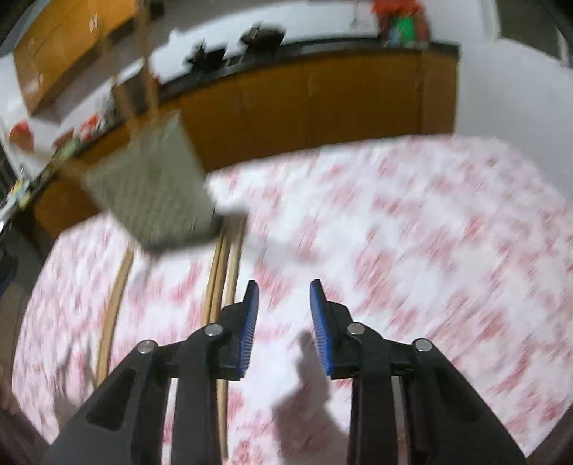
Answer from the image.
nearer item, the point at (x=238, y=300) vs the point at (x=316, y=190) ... point at (x=238, y=300)
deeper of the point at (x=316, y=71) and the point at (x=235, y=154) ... point at (x=235, y=154)
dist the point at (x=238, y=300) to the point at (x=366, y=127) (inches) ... 57
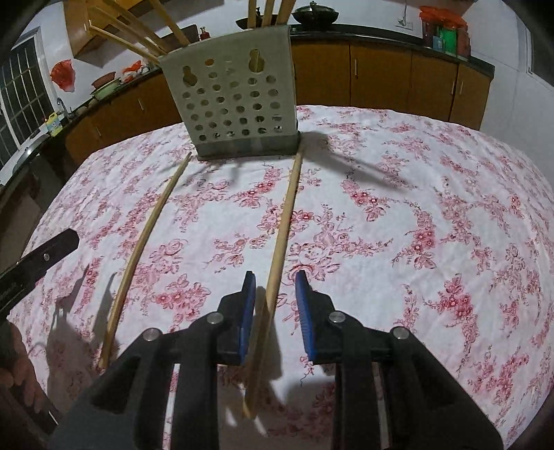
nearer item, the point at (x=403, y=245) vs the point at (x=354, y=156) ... point at (x=403, y=245)
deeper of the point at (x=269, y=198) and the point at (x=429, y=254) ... point at (x=269, y=198)
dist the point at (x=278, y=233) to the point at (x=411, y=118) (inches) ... 13
